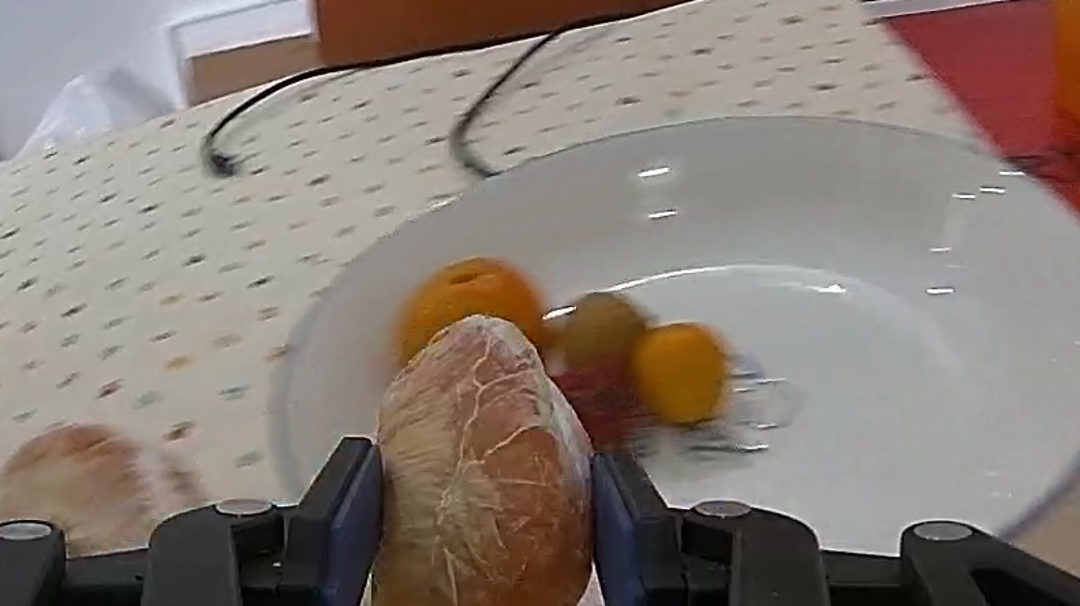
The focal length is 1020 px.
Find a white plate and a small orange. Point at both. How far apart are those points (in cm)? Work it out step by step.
White plate: at (944, 325), depth: about 24.6 cm
Small orange: at (679, 367), depth: about 23.7 cm
Gap across the image: about 7.3 cm
Depth gap = 24.6 - 23.7 = 0.9 cm
Distance = sqrt(gap across the image^2 + depth gap^2) = sqrt(7.3^2 + 0.9^2) = 7.4 cm
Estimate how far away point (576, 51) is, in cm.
53.0
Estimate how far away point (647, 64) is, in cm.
47.5
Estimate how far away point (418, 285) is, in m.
0.29
